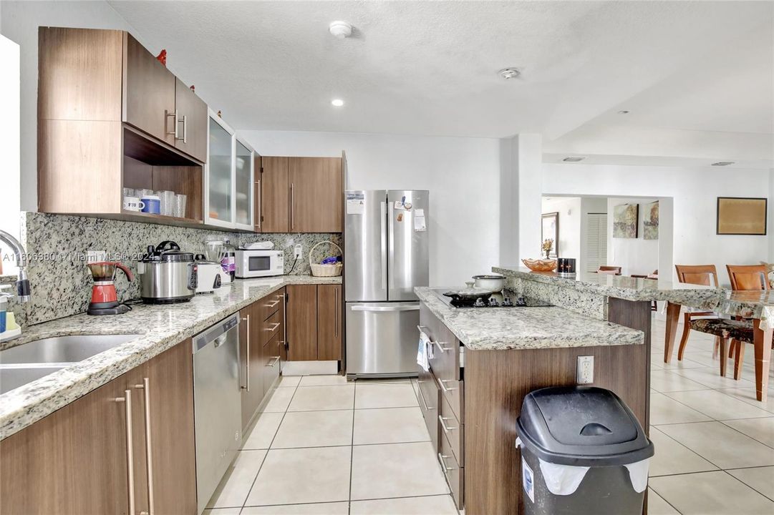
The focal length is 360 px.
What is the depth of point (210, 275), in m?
2.43
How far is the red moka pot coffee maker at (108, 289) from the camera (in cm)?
172.8
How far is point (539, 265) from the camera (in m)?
2.37
